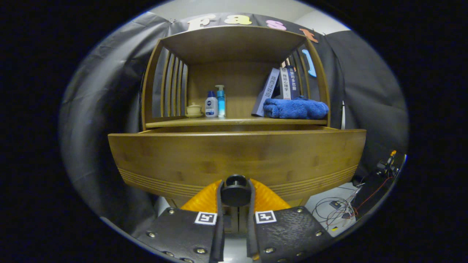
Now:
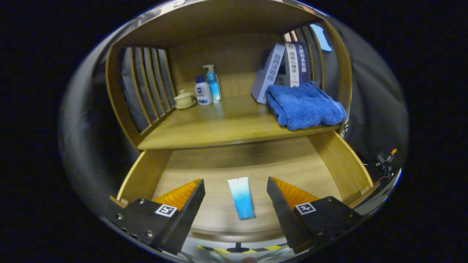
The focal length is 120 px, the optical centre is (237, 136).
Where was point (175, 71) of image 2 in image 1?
[191, 87]
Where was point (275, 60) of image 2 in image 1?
[272, 81]
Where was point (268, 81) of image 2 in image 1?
[266, 97]
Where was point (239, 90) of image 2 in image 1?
[241, 110]
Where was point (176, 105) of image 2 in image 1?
[186, 114]
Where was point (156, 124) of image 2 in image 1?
[166, 118]
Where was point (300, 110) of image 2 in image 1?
[288, 102]
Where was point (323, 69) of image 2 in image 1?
[308, 83]
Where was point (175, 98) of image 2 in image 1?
[186, 107]
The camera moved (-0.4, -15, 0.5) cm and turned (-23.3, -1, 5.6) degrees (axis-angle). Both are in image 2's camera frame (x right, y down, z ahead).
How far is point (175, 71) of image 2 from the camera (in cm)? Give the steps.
Same point in image 1: (191, 87)
Lens distortion: too large to triangulate
Depth ≈ 40.9 cm
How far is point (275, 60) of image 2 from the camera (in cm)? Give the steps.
Same point in image 1: (272, 81)
Lens distortion: too large to triangulate
Depth ≈ 28.0 cm
